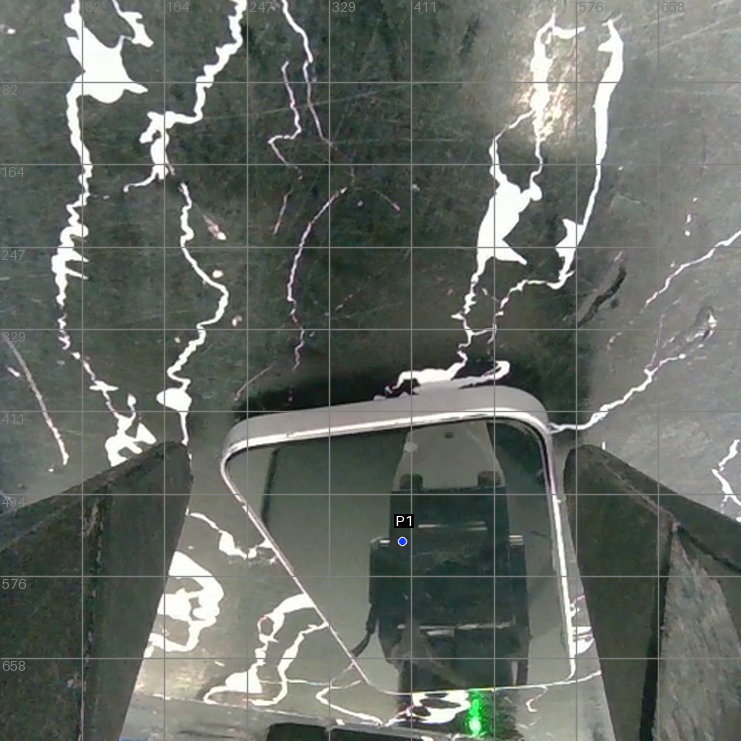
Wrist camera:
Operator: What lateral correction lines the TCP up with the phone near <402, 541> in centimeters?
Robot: Right 0.6 centimeters.
